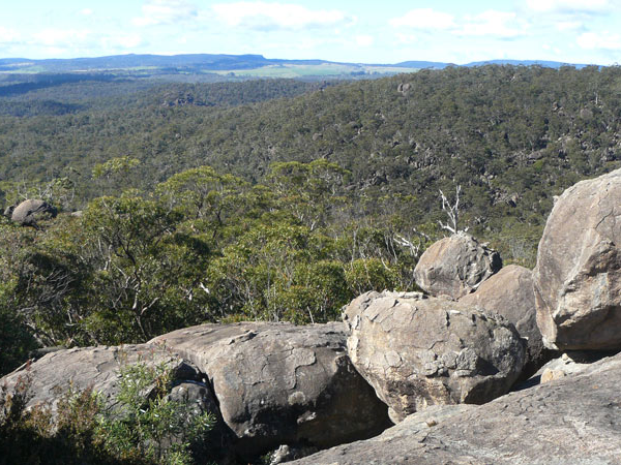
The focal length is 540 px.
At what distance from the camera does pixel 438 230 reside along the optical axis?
4588cm

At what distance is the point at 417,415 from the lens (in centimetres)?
1035

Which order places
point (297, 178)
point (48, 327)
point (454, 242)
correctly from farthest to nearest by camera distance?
point (297, 178)
point (48, 327)
point (454, 242)

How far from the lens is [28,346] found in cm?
1414

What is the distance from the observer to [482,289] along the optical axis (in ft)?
47.1

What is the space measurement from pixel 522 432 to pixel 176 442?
571cm

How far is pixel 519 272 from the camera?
1394 centimetres

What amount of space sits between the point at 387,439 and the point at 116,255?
19795 mm

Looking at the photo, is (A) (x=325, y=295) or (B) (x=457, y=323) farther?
(A) (x=325, y=295)

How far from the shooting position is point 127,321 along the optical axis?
67.5 feet

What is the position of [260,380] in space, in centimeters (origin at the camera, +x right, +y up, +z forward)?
(-108, -321, 1164)

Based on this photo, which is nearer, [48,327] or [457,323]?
[457,323]

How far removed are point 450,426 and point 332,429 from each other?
4204mm

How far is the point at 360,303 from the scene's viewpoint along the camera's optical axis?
1263 centimetres

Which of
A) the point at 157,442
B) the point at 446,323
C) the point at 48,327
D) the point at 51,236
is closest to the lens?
the point at 157,442

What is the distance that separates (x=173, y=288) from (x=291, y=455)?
11.9 m

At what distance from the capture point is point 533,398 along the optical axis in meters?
8.24

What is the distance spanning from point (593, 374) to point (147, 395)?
26.2ft

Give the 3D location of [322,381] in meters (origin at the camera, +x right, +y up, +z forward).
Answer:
(0.27, -3.30, 11.80)

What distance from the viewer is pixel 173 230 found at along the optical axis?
88.5 feet

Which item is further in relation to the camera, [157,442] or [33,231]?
[33,231]

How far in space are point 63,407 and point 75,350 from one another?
4135mm

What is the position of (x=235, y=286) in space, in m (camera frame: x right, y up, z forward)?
(-3.33, -2.42, 24.02)
